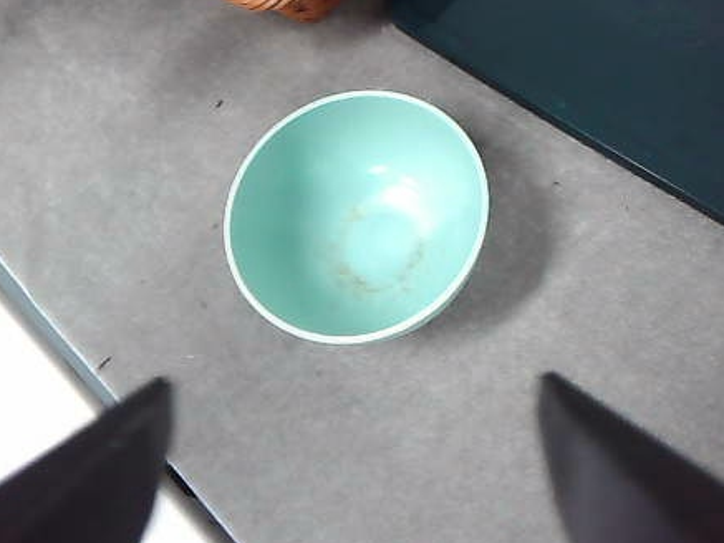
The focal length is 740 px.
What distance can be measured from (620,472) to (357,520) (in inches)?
10.34

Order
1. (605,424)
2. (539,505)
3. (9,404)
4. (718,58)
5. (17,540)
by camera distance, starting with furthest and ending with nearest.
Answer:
(9,404), (718,58), (539,505), (605,424), (17,540)

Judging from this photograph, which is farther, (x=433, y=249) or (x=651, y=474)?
(x=433, y=249)

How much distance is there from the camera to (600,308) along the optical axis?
340 mm

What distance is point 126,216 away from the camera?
0.419 meters

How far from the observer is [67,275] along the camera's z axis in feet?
1.364

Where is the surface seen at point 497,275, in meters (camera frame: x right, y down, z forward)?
(0.065, 0.002, 0.358)

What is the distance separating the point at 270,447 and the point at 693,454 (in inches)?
7.23

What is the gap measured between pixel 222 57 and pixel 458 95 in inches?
5.73

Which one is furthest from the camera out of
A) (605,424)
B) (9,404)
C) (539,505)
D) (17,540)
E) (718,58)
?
(9,404)

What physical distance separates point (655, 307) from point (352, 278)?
141 millimetres

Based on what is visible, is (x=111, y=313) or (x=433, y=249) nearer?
(x=433, y=249)

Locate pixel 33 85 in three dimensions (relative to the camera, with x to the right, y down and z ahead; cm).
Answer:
(-20.8, -11.8, 46.6)

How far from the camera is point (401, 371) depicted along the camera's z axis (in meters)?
0.355

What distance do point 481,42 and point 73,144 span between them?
0.247 metres

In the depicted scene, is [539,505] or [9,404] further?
[9,404]

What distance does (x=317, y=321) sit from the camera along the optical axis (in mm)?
341

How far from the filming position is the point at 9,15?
49.1 cm

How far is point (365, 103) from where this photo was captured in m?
0.348

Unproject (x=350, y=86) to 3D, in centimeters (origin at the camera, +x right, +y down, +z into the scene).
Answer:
(-0.6, -10.3, 41.0)

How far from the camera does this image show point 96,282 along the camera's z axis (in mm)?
410

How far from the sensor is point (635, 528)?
90 millimetres

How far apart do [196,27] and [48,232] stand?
0.496 ft
